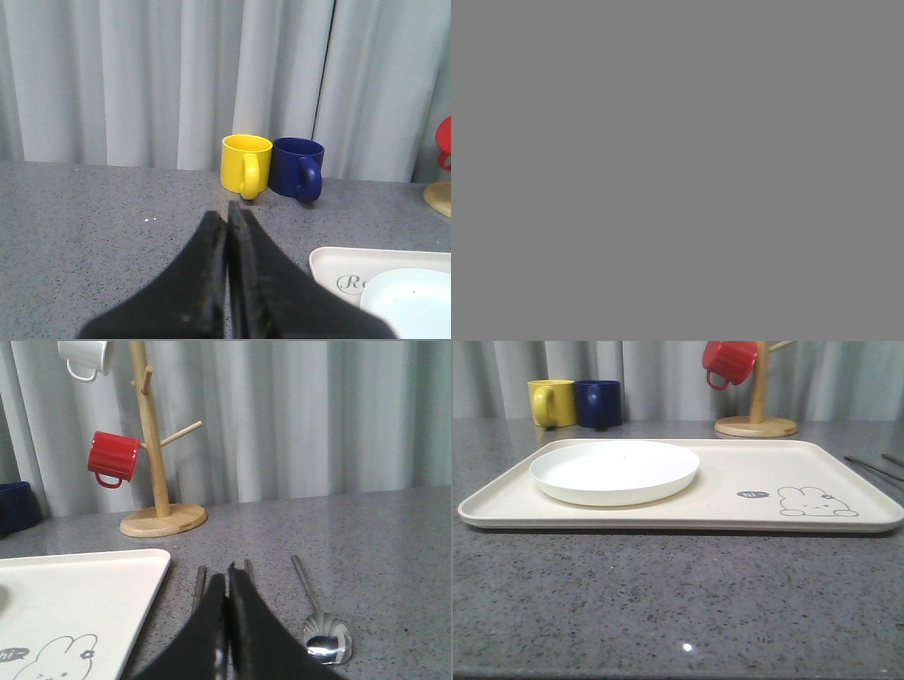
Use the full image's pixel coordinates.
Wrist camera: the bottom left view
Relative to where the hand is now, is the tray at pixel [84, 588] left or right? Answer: left
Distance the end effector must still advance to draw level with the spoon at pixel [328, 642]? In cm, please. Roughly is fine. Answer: 12 centimeters
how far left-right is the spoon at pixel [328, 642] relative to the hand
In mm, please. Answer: right by 78 millimeters
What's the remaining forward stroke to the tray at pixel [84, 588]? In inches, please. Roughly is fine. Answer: 10 inches
